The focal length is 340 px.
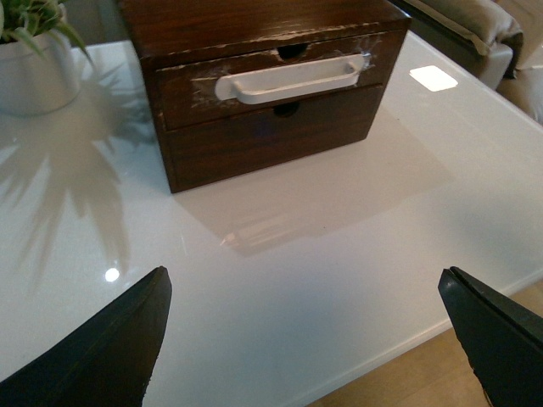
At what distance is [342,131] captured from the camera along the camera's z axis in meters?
0.55

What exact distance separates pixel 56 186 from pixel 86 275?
0.17 meters

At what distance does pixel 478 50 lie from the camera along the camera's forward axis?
119.5cm

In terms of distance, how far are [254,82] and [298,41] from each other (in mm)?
68

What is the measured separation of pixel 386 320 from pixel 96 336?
38.7 centimetres

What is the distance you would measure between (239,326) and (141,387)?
1.021ft

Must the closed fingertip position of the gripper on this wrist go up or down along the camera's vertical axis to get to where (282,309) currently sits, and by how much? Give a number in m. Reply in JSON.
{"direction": "down", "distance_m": 0.099}

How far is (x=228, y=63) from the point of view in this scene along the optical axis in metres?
0.36

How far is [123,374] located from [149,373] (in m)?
0.01

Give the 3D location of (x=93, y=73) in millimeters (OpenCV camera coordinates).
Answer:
(-355, -271, 673)

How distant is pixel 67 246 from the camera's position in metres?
0.43

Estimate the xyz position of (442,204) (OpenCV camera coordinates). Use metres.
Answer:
(0.268, -0.006, 0.525)

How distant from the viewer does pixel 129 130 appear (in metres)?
0.57

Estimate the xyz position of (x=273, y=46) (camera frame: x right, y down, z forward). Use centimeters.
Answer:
(0.3, -17.8, 37.1)

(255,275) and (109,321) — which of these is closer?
(109,321)

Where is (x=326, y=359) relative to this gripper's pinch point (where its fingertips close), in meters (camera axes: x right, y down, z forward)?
(0.051, 0.143, 0.265)

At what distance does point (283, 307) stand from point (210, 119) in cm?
24.1

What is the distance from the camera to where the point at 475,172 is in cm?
57.6

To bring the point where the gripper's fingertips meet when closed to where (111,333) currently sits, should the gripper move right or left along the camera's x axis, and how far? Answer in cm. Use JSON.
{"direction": "left", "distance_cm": 4.3}

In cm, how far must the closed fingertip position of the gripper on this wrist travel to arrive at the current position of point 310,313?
31.7

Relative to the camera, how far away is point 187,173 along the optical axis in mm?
461

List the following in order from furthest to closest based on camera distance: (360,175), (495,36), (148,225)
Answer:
(495,36)
(360,175)
(148,225)

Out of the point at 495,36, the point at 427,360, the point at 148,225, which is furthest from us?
the point at 495,36

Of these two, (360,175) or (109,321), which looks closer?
(109,321)

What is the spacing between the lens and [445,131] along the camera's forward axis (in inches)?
25.27

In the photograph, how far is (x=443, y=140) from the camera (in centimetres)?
62.3

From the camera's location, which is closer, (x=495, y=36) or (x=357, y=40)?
(x=357, y=40)
